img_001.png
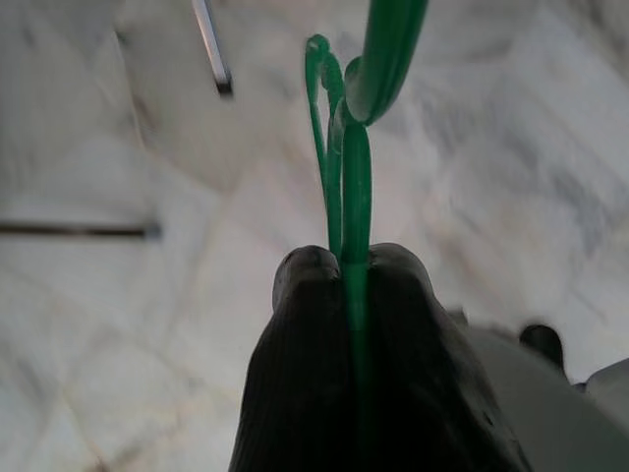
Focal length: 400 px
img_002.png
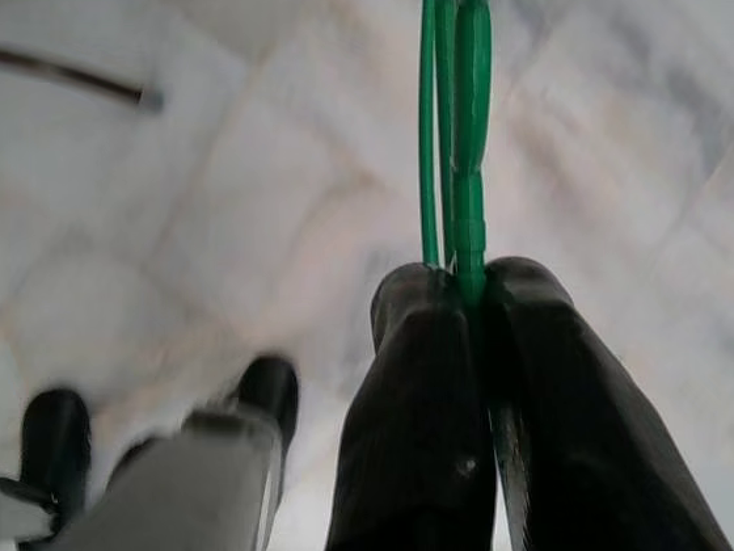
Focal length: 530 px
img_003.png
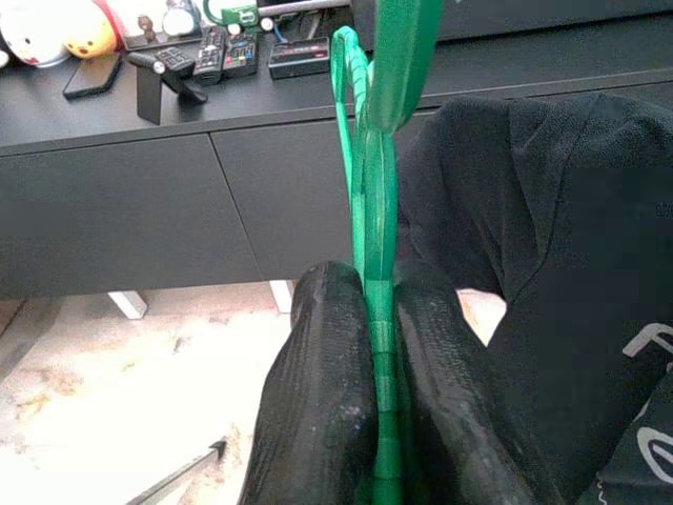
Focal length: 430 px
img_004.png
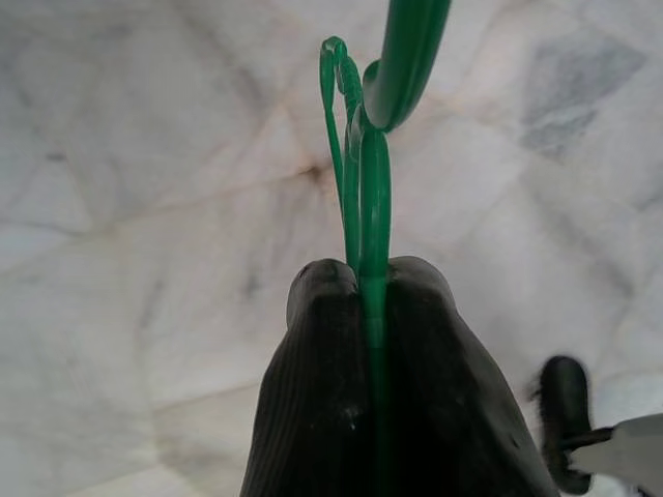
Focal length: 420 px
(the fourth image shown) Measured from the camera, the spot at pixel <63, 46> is 86.2 cm away.
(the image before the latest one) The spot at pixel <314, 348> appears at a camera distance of 6.4 cm.
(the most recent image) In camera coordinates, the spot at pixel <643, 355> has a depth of 63.8 cm.
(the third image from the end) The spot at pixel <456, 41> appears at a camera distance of 7.4 cm.
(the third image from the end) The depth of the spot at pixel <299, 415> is 66.9 cm.
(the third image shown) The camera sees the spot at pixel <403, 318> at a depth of 7.2 cm.
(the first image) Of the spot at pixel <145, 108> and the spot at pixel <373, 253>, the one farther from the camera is the spot at pixel <145, 108>.
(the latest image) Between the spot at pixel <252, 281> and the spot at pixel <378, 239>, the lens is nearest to the spot at pixel <378, 239>.
